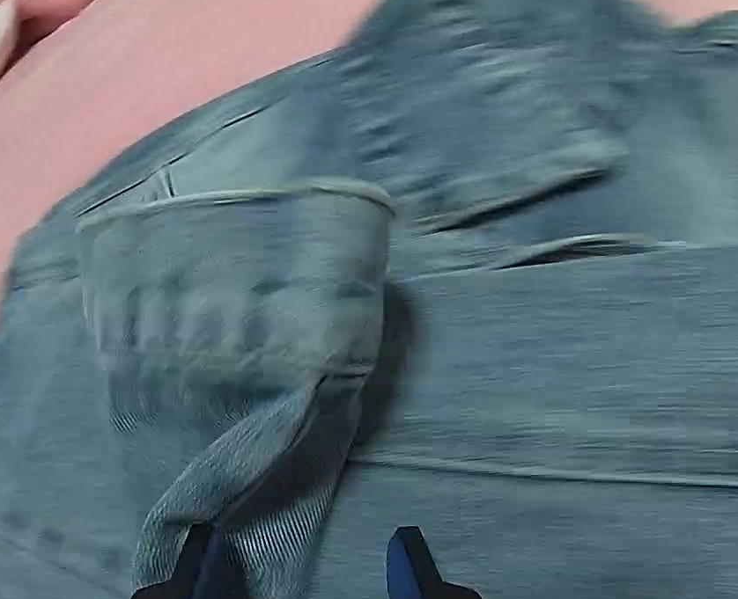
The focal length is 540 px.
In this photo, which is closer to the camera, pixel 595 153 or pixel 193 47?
pixel 595 153

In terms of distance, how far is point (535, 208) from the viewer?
167mm

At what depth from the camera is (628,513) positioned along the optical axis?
11.1 centimetres

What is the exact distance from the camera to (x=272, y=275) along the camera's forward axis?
0.127m

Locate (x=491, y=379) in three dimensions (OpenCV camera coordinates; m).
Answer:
(0.033, 0.020, 0.141)

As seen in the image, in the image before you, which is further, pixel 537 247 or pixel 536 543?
pixel 537 247

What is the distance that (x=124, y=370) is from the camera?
143 millimetres

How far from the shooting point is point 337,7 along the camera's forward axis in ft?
0.960

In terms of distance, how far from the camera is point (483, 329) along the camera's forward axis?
0.150 m

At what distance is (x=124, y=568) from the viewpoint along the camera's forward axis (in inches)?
5.41

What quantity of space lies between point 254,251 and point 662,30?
205 mm

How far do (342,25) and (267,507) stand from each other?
257mm

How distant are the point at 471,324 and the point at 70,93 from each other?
0.435 meters

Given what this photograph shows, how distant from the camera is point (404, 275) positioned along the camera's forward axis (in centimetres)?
16.8

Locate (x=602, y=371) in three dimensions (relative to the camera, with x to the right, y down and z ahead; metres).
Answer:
(0.061, 0.016, 0.131)

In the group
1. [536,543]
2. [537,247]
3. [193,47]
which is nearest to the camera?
[536,543]

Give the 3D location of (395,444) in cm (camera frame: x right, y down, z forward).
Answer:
(0.7, 3.8, 13.8)

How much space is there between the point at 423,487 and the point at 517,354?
1.73 inches

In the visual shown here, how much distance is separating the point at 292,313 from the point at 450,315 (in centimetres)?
5.2

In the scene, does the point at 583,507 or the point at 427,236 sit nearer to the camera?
the point at 583,507

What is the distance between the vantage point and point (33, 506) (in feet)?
0.542

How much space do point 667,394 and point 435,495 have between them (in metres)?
0.066

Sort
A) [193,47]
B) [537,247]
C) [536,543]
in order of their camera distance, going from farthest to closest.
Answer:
[193,47] → [537,247] → [536,543]
